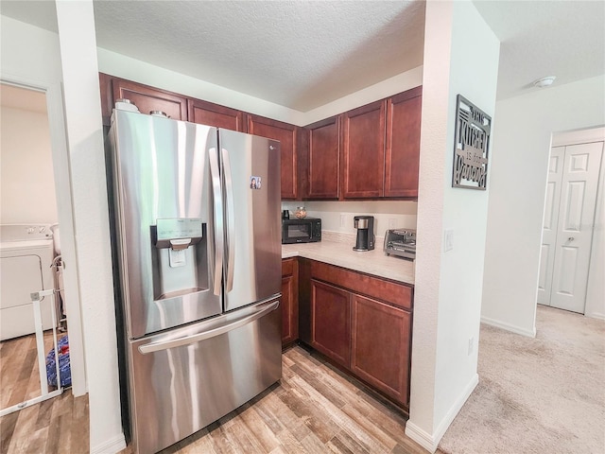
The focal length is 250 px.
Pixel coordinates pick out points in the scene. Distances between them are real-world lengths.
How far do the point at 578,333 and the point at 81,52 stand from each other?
15.0 feet

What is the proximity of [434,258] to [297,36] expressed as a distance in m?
1.57

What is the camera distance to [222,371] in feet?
4.81

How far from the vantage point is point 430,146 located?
1281 mm

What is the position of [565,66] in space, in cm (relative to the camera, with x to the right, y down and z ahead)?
(200, -122, 187)

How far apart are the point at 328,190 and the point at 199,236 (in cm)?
137

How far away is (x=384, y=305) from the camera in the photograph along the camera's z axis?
5.12 ft

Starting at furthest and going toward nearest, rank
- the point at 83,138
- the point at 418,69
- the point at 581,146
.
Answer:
the point at 581,146 > the point at 418,69 > the point at 83,138

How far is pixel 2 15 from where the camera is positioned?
1.44 meters

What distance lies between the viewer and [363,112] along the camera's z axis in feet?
6.52

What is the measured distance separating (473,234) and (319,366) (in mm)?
1540

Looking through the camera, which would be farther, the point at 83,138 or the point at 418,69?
the point at 418,69

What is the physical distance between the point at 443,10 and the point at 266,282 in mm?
1737

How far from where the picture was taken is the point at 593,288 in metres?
2.90

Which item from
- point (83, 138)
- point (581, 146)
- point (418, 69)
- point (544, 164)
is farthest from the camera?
point (581, 146)

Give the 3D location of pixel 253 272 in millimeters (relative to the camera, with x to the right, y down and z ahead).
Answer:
(-307, 289, 1558)

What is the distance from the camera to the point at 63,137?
163 cm

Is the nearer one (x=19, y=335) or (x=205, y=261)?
(x=205, y=261)

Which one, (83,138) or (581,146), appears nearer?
(83,138)

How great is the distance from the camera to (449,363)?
147 cm

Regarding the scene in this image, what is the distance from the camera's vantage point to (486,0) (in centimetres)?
124

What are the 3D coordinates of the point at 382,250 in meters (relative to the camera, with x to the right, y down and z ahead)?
(0.71, 0.21, 2.20)

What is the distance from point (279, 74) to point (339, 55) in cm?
53
